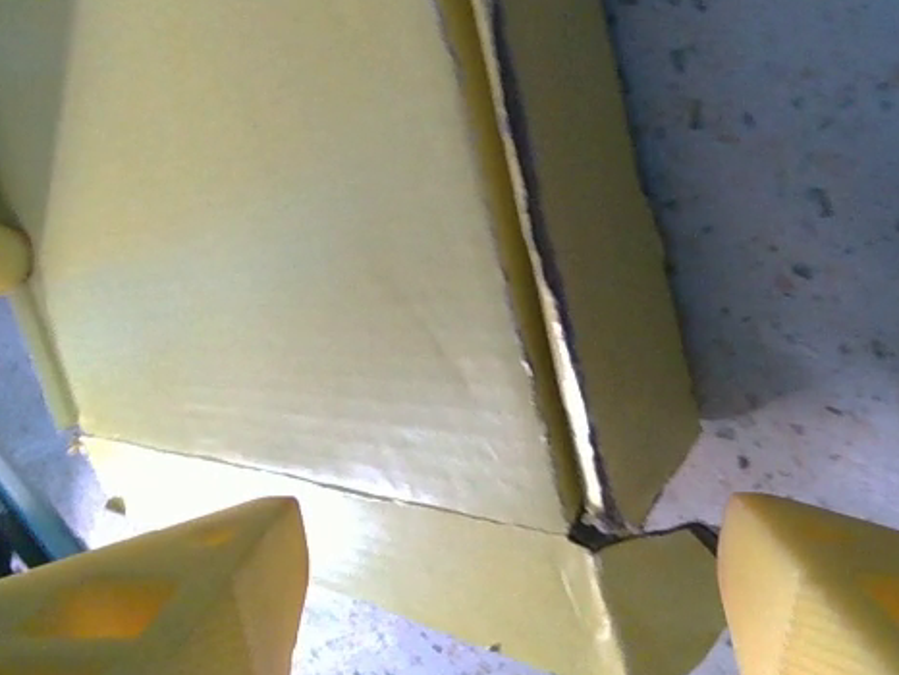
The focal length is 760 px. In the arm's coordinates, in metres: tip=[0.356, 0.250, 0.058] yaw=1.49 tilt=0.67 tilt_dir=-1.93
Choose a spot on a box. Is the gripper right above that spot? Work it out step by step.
Box: pixel (269, 168)
Where the gripper would land: (579, 475)
Gap right in the picture ≈ -0.064 m
Gap up in the picture ≈ 0.037 m
Picture right, in the arm's axes = (cos(yaw), sin(yaw)) = (cos(1.49), sin(1.49)) = (0.081, 0.997)
Picture up, in the arm's axes = (-sin(yaw), cos(yaw)) = (-0.997, 0.081)
Move = gap right · picture right + gap up · picture up = -0.064 · (0.081, 0.997) + 0.037 · (-0.997, 0.081) = (-0.042, -0.061) m
Target = tip + move = (0.356, 0.250) + (-0.042, -0.061) = (0.314, 0.189) m
Length of the move = √((-0.042)² + (-0.061)²) = 0.074 m
Lined up (within 0.02 m)? 0.074 ≥ 0.02, so no
